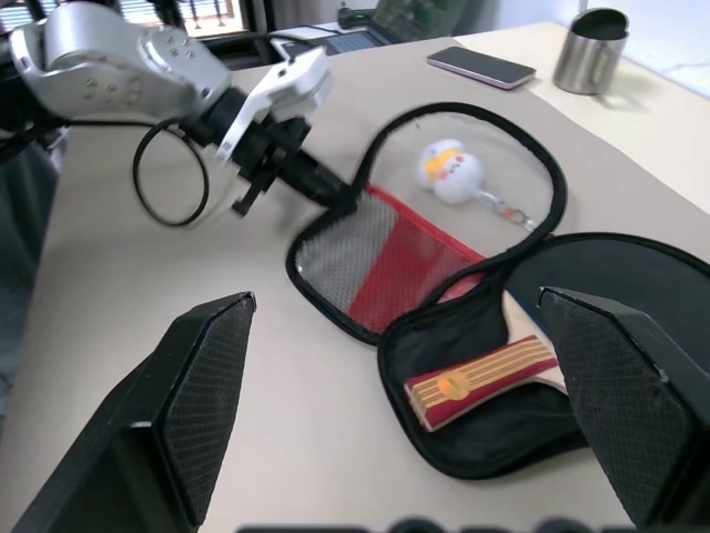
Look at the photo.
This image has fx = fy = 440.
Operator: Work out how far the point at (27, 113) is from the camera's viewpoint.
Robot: The depth is 30.2 cm.
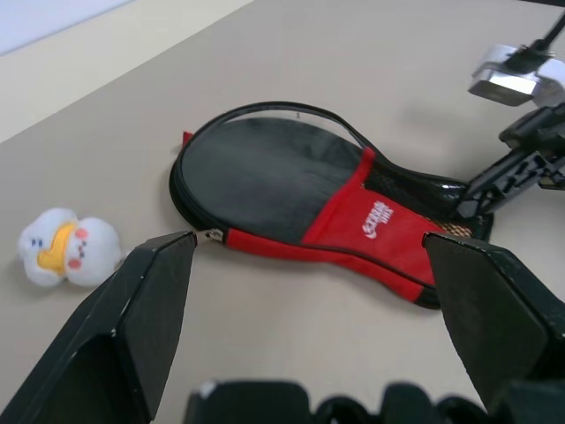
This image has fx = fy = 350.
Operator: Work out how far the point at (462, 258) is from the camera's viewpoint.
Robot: The depth is 8.5 cm.
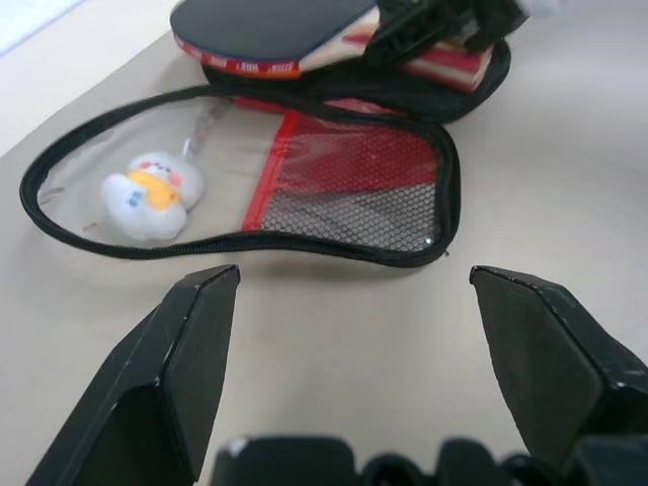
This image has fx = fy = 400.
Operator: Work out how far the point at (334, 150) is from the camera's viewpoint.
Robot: The depth is 24.7 cm.
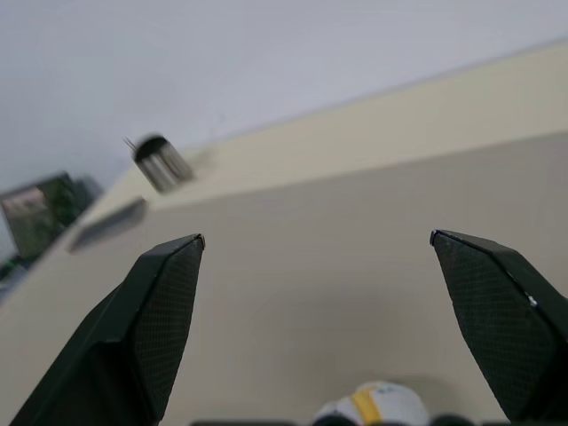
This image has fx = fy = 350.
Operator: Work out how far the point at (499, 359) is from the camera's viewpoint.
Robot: The depth is 7.5 cm.
